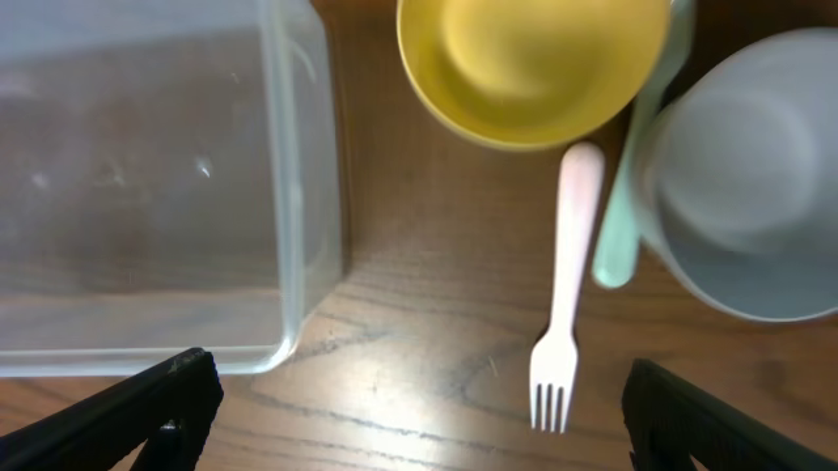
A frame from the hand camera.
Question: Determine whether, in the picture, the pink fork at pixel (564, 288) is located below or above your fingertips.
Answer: above

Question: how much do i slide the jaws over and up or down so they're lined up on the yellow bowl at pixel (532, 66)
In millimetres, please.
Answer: 63 millimetres right, 59 millimetres up

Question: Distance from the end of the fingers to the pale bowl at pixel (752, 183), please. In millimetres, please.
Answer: approximately 223 millimetres

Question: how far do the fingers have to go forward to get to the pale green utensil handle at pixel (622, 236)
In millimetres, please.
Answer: approximately 134 millimetres

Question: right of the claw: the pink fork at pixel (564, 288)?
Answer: yes

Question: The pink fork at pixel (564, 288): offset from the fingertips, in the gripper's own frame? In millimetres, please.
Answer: 82 millimetres right, 53 millimetres down, 129 millimetres forward

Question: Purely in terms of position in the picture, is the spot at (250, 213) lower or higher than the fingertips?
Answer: higher

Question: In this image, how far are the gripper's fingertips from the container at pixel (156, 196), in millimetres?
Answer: approximately 247 millimetres

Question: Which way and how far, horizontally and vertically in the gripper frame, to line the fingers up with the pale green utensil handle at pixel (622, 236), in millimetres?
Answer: 110 millimetres right, 24 millimetres down

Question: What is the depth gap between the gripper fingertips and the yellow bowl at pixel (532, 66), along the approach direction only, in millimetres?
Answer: approximately 176 millimetres

